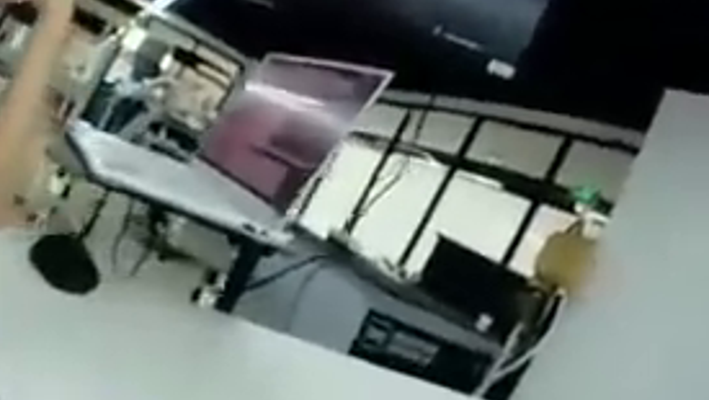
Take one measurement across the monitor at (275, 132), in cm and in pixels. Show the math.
True span ≈ 21.7 cm
Edge pixels: (239, 181), (329, 61)
Span in the image = √((329 - 239)² + (181 - 61)²) = 150 px
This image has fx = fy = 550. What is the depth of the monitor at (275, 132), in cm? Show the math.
Depth = focal length × true span / span in the image = 550 × 21.7 / 150 = 79.6 cm
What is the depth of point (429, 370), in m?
2.624
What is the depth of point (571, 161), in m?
3.868
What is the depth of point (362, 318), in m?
2.364
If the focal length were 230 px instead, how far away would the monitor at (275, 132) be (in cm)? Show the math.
Depth = focal length × true span / span in the image = 230 × 21.7 / 150 = 33.3 cm
